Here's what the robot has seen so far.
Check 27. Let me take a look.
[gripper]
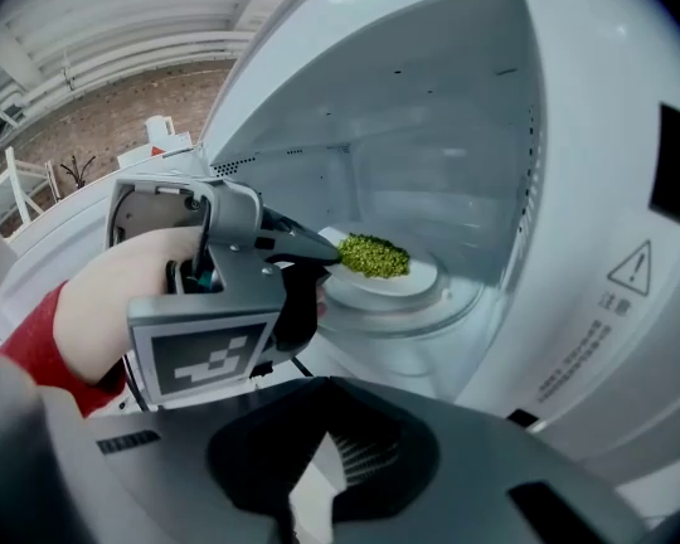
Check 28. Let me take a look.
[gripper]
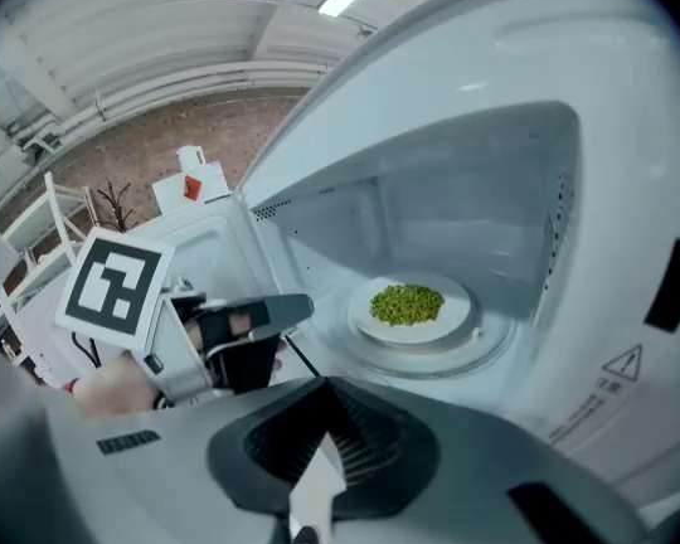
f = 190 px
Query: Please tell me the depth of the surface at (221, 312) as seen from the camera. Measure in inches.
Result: 4.6 inches
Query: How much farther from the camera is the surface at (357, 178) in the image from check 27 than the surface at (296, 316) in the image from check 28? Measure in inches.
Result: 6.7 inches
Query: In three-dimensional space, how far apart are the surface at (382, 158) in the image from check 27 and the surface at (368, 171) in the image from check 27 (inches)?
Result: 1.4 inches
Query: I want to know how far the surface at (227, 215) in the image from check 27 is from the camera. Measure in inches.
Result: 4.1 inches
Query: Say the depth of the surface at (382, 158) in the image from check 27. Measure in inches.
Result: 11.4 inches
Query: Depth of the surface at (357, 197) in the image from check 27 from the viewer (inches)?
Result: 13.9 inches
